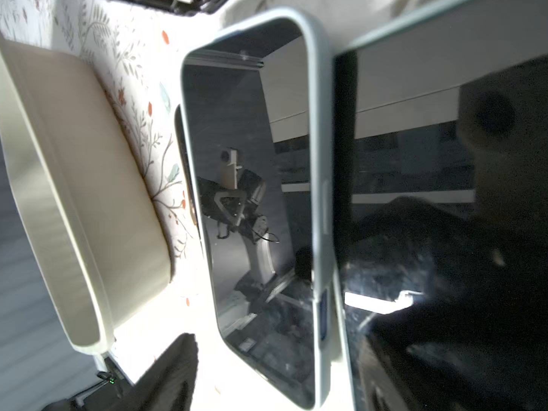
(1) Find the distance between point [157, 267] and the camera. (Unit: meters)
Solution: Looks like 0.203 m.
(2) Find the distance between point [514, 229] and the camera. (Unit: meters)
Solution: Looks like 0.062 m.
(3) Find the distance between point [60, 339] and the camera. (Unit: meters)
Solution: Looks like 0.705 m.
(4) Find the distance between point [351, 399] and the camera. (Unit: meters)
Solution: Looks like 0.107 m.
(5) Find the distance between point [211, 376] and the camera. (Unit: meters)
Solution: Looks like 0.236 m.
(6) Find the distance between point [384, 143] and the camera. (Unit: meters)
Solution: Looks like 0.077 m.
(7) How far would I have to move to get from point [368, 377] to point [514, 229] in a straight line? (Unit: meters)
Solution: Roughly 0.068 m.
